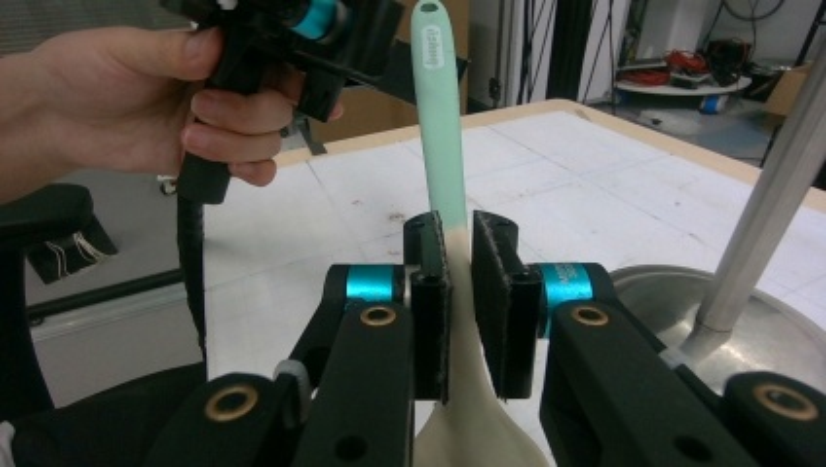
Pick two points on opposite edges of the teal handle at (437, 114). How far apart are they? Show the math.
Real span ≈ 1.1 cm
Opposite edges: (419, 116), (458, 112)
Apparent span = sqrt((458 - 419)^2 + (116 - 112)^2) = 39 px
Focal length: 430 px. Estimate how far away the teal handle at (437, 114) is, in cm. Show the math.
Depth = focal length * real span / apparent span = 430 * 1.1 / 39 = 12.1 cm
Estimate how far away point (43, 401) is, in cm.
43.8
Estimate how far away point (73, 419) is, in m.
0.309
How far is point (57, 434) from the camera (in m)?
0.297
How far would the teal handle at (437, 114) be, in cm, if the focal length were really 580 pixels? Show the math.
Depth = focal length * real span / apparent span = 580 * 1.1 / 39 = 16.4 cm
